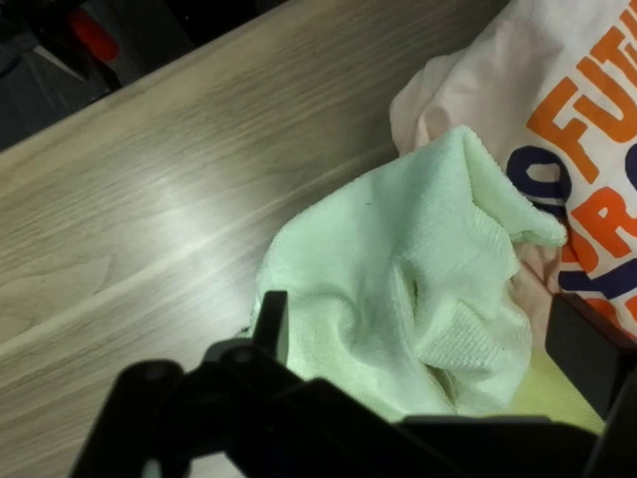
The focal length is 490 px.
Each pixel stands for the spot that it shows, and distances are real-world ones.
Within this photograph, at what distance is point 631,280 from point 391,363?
4.86 inches

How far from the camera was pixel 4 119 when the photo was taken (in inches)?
42.27

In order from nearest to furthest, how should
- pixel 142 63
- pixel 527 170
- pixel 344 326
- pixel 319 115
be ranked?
pixel 527 170 < pixel 344 326 < pixel 319 115 < pixel 142 63

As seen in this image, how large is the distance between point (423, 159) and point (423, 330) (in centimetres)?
8.2

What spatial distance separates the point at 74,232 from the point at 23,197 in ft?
0.13

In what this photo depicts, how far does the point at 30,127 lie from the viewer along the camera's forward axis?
107.2 centimetres

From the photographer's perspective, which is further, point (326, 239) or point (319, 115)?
point (319, 115)

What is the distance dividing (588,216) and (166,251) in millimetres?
239

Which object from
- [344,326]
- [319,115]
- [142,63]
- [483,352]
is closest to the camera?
[483,352]

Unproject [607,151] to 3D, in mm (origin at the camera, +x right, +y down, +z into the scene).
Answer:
(135, -41, 225)

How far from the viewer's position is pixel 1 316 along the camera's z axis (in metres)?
0.31

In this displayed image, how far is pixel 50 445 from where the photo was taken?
310 millimetres

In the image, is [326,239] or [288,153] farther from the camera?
[288,153]

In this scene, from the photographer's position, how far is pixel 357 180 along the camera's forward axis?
26.8 cm

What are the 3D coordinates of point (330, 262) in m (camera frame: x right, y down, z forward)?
(0.007, 0.013, 0.274)

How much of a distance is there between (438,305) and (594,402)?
0.273 ft

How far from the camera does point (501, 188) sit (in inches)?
9.11

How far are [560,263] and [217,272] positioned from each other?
0.656 ft

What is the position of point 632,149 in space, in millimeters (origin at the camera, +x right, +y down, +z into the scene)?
(147, -42, 226)

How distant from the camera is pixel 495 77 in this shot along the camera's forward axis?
249 millimetres

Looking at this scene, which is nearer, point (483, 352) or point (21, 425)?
point (483, 352)

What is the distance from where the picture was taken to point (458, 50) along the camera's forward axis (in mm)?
284

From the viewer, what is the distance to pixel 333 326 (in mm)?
263
